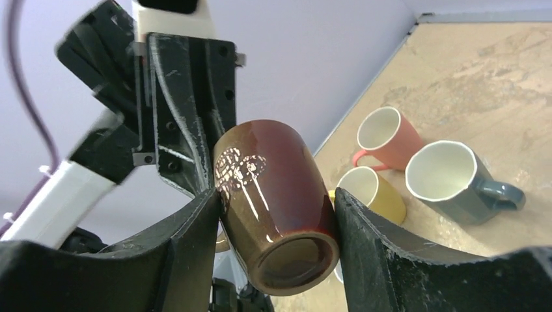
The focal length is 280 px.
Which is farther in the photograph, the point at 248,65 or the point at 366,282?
the point at 248,65

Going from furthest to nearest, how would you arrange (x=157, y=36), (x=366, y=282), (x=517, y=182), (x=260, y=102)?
(x=260, y=102), (x=517, y=182), (x=157, y=36), (x=366, y=282)

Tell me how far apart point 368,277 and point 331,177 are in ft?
1.88

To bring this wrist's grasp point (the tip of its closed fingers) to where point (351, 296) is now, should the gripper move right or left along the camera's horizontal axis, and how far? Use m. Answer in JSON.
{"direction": "right", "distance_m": 0.029}

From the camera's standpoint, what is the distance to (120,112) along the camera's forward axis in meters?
0.27

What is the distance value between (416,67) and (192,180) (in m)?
0.59

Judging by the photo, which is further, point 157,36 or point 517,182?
point 517,182

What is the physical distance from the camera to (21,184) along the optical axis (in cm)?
57.8

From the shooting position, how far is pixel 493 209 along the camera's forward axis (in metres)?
0.34

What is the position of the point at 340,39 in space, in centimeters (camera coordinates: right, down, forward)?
(14.8, -30.0, 70.0)

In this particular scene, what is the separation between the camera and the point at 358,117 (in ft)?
2.23

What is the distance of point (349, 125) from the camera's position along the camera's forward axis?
693mm

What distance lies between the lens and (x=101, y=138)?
0.28 metres

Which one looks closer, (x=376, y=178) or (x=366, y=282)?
(x=366, y=282)

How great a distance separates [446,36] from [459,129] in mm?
252

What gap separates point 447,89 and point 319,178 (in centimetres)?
50.2

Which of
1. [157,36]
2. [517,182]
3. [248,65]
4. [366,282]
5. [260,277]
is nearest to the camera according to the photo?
[366,282]

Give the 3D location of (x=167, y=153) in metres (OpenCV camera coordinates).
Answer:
(-0.082, -0.005, 0.203)

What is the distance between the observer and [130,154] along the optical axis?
28.7 cm

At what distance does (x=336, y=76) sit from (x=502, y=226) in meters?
0.51

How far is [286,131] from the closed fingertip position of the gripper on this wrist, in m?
0.04

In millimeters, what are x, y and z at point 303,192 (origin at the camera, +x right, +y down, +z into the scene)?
(10, 14, 125)

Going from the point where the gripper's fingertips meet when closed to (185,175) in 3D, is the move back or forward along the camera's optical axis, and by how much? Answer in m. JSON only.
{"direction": "forward", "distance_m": 0.055}

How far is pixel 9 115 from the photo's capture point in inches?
20.71

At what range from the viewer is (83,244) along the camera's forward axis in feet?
1.39

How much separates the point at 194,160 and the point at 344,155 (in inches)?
19.92

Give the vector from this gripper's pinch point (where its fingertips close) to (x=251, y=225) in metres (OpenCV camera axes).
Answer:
(-0.010, 0.001, -0.031)
